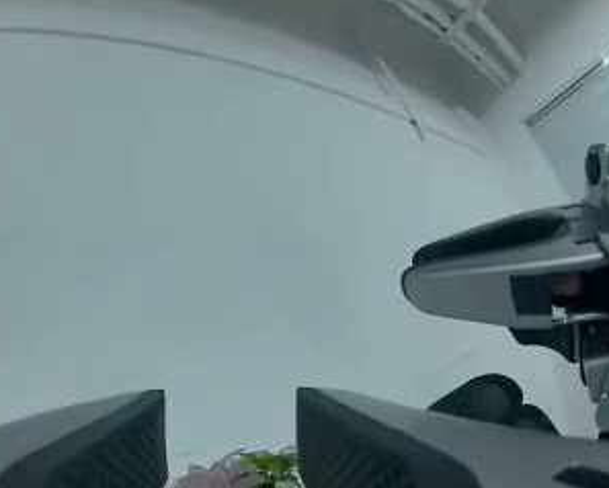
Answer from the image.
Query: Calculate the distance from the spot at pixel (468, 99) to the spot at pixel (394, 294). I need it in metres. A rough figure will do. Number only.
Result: 2.61
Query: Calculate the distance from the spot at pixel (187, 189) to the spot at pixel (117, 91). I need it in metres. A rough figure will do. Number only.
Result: 0.36
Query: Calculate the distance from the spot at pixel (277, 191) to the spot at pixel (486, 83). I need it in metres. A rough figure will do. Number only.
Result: 2.74
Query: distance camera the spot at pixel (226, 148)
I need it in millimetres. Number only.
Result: 796
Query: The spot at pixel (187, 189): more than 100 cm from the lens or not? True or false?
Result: false
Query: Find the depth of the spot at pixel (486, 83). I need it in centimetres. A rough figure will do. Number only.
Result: 251
